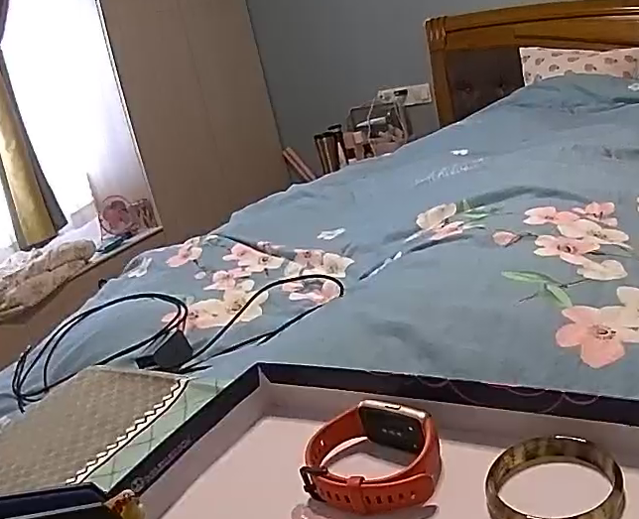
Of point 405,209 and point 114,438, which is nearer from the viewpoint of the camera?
point 114,438

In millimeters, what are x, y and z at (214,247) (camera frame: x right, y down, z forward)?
(-204, -29, 1192)

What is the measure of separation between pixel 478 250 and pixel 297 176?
2499 mm

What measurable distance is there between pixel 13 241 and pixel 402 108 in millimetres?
1771

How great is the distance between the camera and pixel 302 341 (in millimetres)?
602

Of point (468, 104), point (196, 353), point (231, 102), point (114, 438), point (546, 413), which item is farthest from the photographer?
point (231, 102)

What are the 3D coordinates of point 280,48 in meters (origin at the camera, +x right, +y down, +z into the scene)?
(-0.213, -1.071, 2.931)

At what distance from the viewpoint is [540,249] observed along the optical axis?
0.640 m

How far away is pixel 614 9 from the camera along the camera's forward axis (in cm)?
188.1

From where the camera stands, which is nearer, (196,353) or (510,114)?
(196,353)

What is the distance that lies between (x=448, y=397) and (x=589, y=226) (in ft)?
1.651

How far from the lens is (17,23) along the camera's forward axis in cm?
238.4

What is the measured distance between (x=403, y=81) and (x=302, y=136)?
653mm

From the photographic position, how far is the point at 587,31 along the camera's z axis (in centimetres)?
194.9

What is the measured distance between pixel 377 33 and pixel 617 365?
241.7 centimetres

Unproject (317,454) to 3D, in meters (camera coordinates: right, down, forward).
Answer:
(-0.002, 0.098, 0.297)

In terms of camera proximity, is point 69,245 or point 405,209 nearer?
point 405,209

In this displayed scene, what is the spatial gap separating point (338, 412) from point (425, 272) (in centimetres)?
33.3

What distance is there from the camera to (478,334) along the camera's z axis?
51.6 centimetres

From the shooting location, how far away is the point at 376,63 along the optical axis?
2.648 metres

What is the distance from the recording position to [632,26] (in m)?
1.848

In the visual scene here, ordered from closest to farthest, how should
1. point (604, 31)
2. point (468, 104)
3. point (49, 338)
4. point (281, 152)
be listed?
point (49, 338)
point (604, 31)
point (468, 104)
point (281, 152)

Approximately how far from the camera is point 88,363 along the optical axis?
86.3 cm
